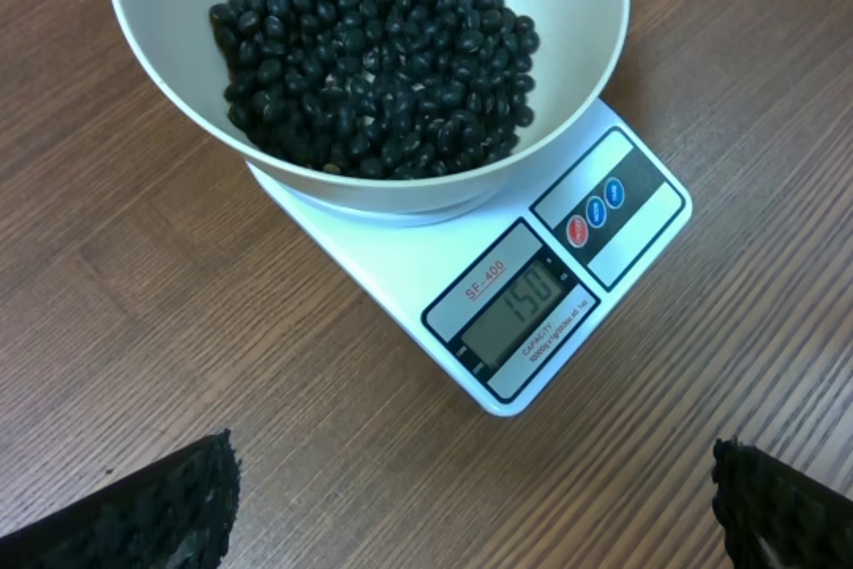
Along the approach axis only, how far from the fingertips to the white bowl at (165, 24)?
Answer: 11.8 cm
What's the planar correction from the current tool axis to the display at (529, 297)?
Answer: 2.0 cm right / 3.7 cm down
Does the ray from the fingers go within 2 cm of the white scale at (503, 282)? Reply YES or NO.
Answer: NO
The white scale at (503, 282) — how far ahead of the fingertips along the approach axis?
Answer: 14.1 cm
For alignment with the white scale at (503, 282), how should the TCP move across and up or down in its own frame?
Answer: 0.7 cm right / 3.0 cm down
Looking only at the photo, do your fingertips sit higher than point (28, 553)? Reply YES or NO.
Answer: YES
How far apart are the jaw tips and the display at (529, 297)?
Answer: 14.6 cm
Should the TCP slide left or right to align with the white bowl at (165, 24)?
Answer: left
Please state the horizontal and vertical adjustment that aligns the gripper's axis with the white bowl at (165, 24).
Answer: 10.6 cm left / 7.6 cm up
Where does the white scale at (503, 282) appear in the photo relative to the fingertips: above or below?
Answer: above
